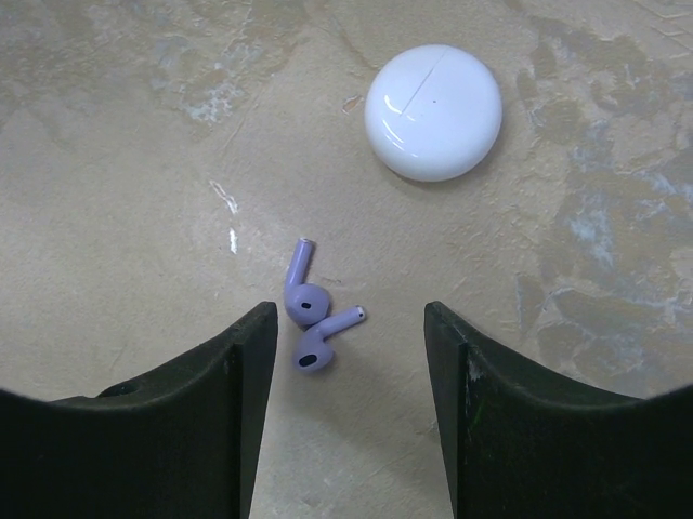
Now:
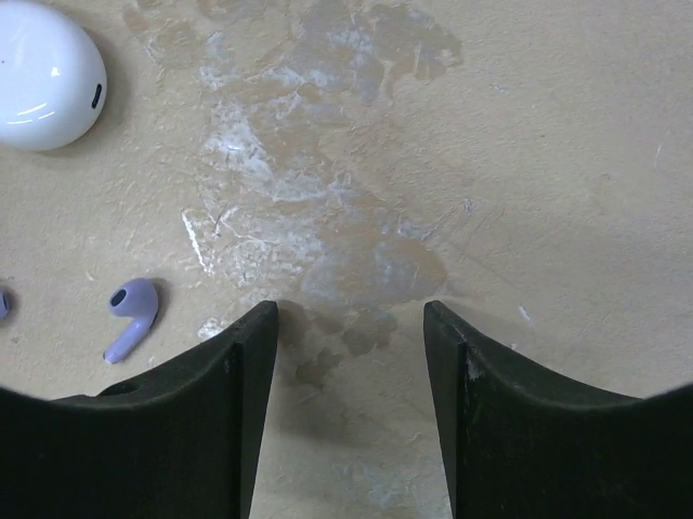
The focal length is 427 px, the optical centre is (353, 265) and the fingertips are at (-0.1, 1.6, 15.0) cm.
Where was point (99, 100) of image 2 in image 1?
[486, 152]
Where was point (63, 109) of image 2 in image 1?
[461, 154]
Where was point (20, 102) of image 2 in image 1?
[437, 142]
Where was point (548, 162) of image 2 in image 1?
out of view
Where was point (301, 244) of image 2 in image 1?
[622, 346]
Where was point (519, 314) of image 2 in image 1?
out of view
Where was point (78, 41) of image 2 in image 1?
[498, 100]
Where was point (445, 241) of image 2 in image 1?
out of view
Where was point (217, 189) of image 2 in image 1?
[556, 266]
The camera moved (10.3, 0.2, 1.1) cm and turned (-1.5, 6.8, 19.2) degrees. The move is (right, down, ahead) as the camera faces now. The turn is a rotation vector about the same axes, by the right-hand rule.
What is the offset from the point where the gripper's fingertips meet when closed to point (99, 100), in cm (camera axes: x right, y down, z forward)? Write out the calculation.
In image 1: (486, 152)
Lens distortion: small
With the camera's turn undone = (486, 152) rotated by (1.5, -6.8, -19.2) degrees = (389, 114)
Disparity in x = 389 − 99 = 290 px
Pixels from centre = 389 − 353 = 36 px
Depth = (focal length × move right − pixels from centre × move ahead) ÷ disparity = (427 × 10.3 − 36 × 1.1) ÷ 290 = (4398.1 − 39.6) ÷ 290 = 4358.5 ÷ 290 = 15.0 cm
Right of the camera ≈ -9.1 cm
Down from the camera ≈ -5.9 cm
Offset = (right, down, depth) − fingertips = (-9.1, -5.9, 15.0) − (-0.1, 1.6, 15.0) = (-9.0, -7.5, 0.0) cm
Between the fingers? no
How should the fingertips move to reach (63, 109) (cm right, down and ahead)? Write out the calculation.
In image 1: (461, 154)
Lens distortion: small
With the camera's turn undone = (461, 154) rotated by (1.5, -6.8, -19.2) degrees = (366, 123)
Disparity in x = 366 − 63 = 303 px
Pixels from centre = 366 − 353 = 13 px
Depth = (focal length × move right − pixels from centre × move ahead) ÷ disparity = (427 × 10.3 − 13 × 1.1) ÷ 303 = (4398.1 − 14.3) ÷ 303 = 4383.8 ÷ 303 = 14.5 cm
Right of the camera ≈ -10.0 cm
Down from the camera ≈ -5.4 cm
Offset = (right, down, depth) − fingertips = (-10.0, -5.4, 14.5) − (-0.1, 1.6, 15.0) = (-9.9, -7.0, -0.5) cm
Between the fingers? no
